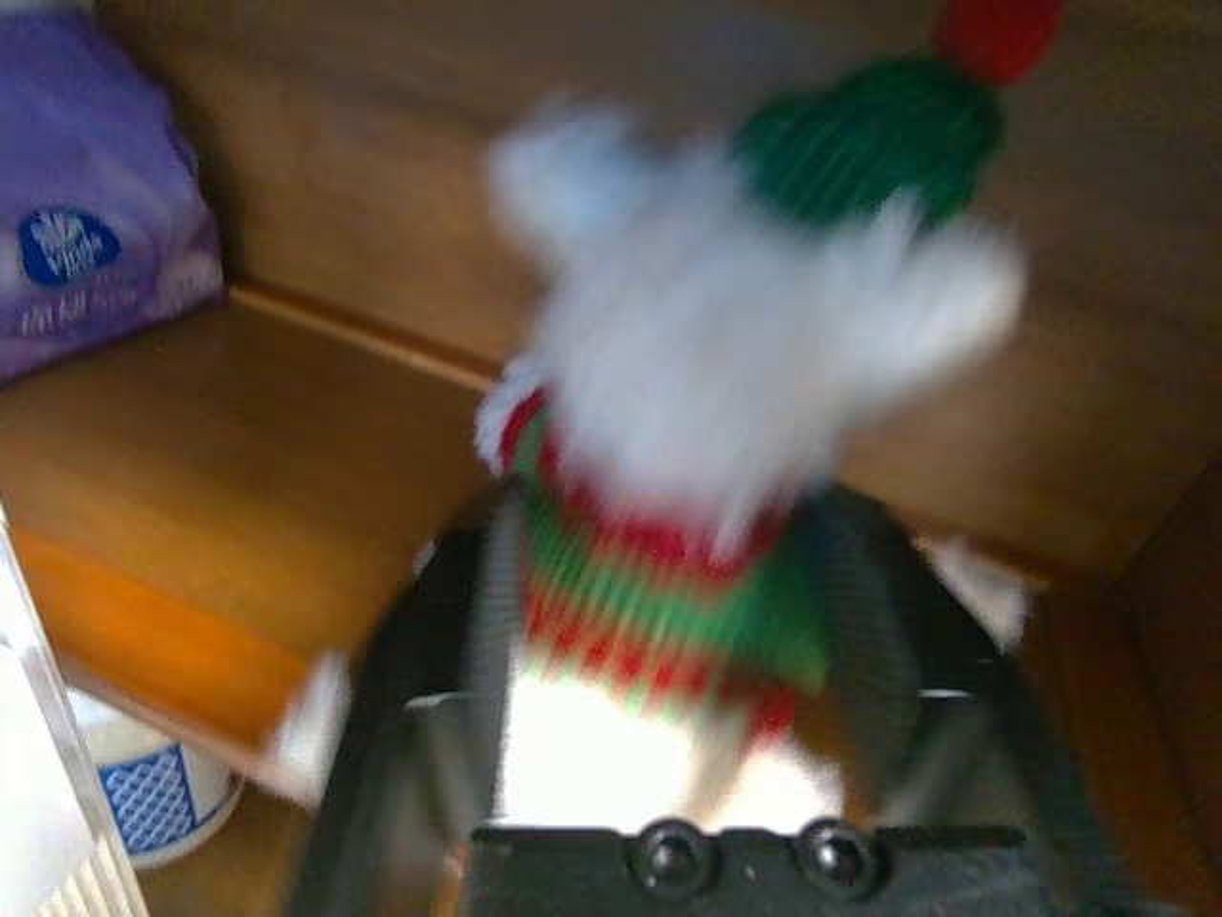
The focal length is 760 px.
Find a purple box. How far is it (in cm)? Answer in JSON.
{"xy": [88, 232], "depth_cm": 24.4}
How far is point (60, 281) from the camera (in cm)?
23.9
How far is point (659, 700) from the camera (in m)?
0.11
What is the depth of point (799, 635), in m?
0.11
